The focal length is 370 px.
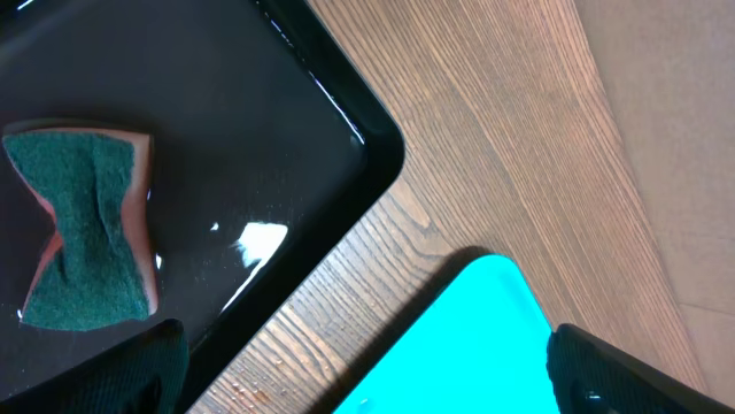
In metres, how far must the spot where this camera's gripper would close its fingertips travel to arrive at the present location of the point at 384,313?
0.197

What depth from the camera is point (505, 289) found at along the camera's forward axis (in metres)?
0.342

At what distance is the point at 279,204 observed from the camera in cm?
23.3

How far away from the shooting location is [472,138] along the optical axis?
0.310m

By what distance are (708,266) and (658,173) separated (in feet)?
0.482

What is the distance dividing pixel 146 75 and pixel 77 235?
0.284ft

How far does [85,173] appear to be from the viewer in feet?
0.530

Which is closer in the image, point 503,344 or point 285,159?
point 285,159

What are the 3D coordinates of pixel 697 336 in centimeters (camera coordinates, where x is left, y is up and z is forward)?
(-49.0, -19.0, 54.9)

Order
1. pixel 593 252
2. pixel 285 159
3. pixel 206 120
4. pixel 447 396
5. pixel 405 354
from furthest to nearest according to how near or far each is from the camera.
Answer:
pixel 593 252, pixel 447 396, pixel 405 354, pixel 285 159, pixel 206 120

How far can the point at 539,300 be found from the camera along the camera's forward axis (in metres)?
0.376

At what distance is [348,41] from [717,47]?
0.310 metres

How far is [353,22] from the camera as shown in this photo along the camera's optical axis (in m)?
0.248

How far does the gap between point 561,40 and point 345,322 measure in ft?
1.062

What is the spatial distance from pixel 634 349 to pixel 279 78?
549 millimetres

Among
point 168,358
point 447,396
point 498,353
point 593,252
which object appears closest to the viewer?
point 168,358

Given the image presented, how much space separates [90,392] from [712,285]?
637 millimetres

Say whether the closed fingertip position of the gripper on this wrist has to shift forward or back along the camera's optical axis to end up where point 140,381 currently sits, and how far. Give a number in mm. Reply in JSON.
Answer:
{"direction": "back", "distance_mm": 19}

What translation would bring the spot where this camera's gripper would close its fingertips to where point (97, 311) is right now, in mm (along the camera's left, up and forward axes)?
(124, -14, 75)

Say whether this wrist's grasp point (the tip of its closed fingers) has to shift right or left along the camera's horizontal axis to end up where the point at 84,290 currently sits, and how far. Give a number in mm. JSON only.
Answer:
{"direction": "left", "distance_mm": 126}

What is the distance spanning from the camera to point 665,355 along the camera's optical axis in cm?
53.1

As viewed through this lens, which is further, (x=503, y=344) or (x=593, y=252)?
(x=593, y=252)

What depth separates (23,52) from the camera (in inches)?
6.61

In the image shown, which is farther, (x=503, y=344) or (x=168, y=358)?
(x=503, y=344)

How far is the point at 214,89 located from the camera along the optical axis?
0.208 meters

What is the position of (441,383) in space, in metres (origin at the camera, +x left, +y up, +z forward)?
(-0.064, -0.152, 0.323)

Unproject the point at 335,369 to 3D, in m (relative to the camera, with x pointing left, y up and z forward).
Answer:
(0.024, -0.118, 0.272)
